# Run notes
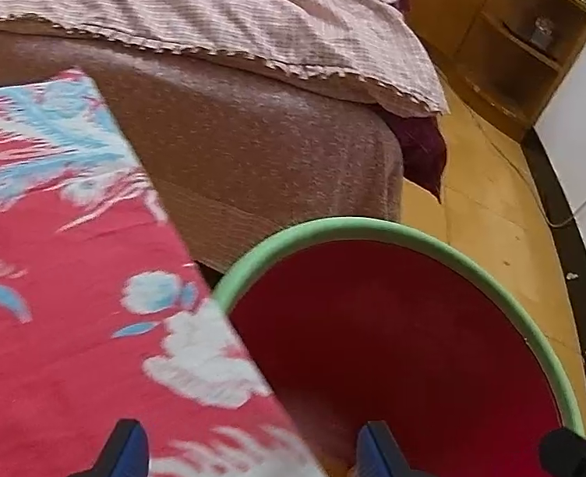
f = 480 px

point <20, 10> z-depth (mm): 587
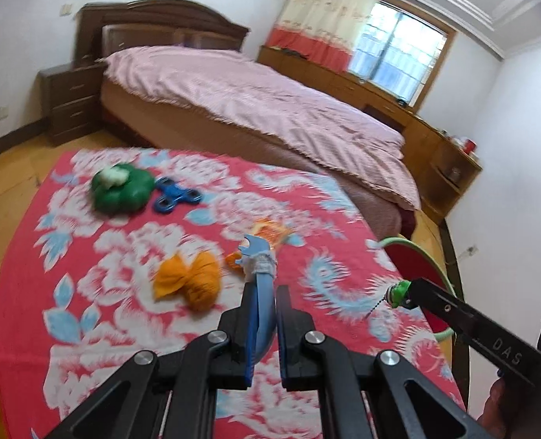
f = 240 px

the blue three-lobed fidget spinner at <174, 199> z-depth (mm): 306
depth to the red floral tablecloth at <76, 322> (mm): 151
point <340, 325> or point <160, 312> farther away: point <340, 325>
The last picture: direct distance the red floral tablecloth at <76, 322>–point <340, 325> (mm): 278
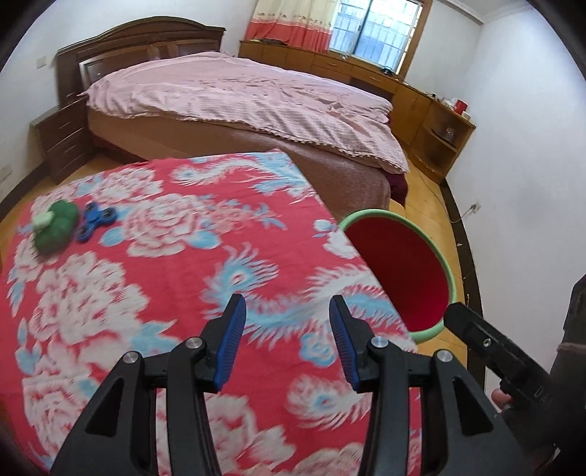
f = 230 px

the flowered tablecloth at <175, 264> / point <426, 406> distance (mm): 244
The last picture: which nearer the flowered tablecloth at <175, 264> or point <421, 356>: point <421, 356>
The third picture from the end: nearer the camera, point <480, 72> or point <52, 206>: point <52, 206>
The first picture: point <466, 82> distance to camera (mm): 2270
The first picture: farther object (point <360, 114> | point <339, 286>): point <360, 114>
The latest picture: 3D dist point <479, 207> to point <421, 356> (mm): 1759
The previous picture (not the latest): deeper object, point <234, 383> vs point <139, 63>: point <139, 63>
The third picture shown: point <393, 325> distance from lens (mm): 227
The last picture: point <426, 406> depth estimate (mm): 54
